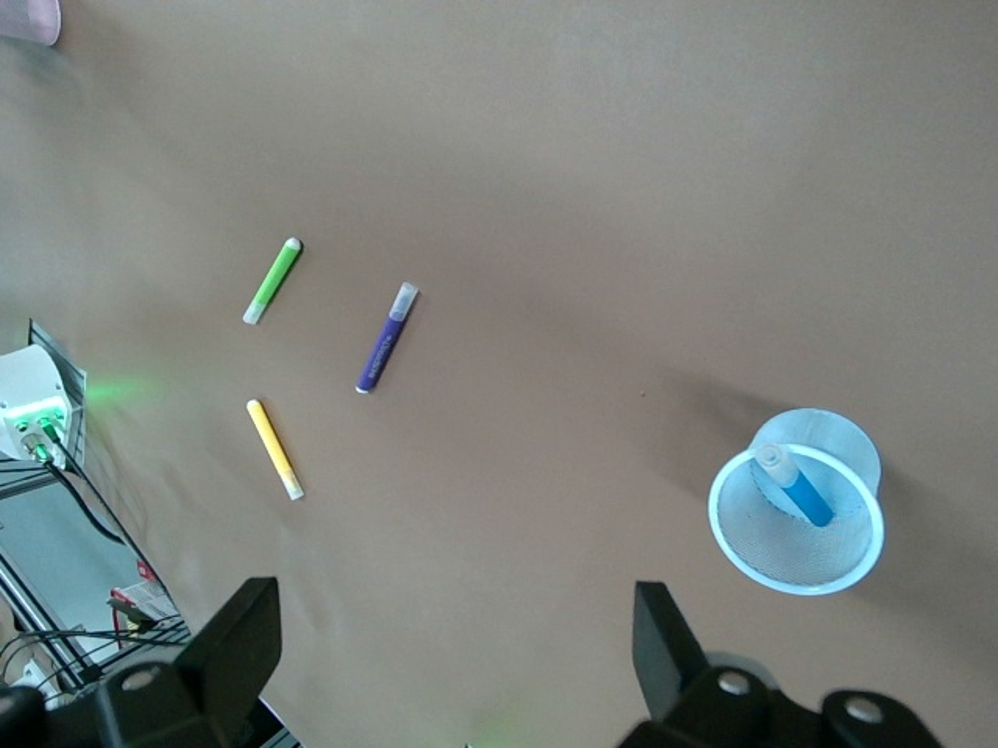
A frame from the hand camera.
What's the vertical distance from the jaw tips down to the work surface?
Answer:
31 cm
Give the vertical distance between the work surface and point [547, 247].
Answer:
0 cm
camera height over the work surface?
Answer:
43 cm
